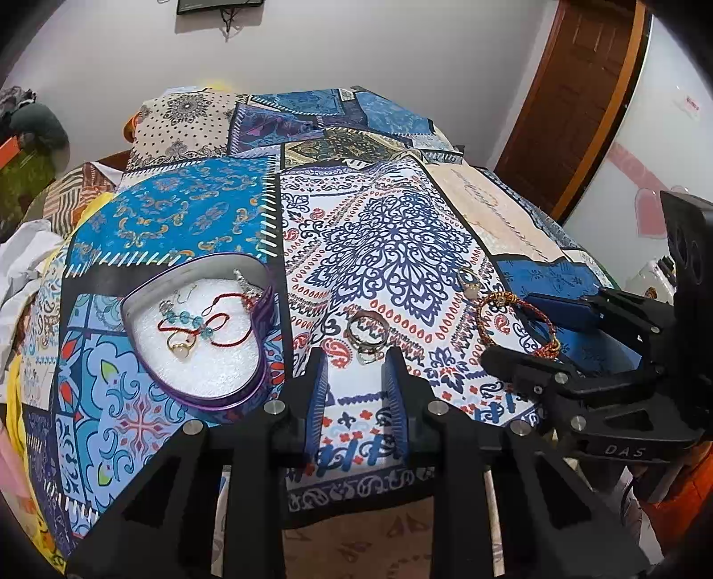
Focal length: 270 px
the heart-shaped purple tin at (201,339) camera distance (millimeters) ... 134
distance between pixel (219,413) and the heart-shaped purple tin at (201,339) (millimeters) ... 44
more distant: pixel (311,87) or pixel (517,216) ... pixel (311,87)
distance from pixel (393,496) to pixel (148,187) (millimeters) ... 338
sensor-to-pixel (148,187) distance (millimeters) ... 221
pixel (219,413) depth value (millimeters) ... 113
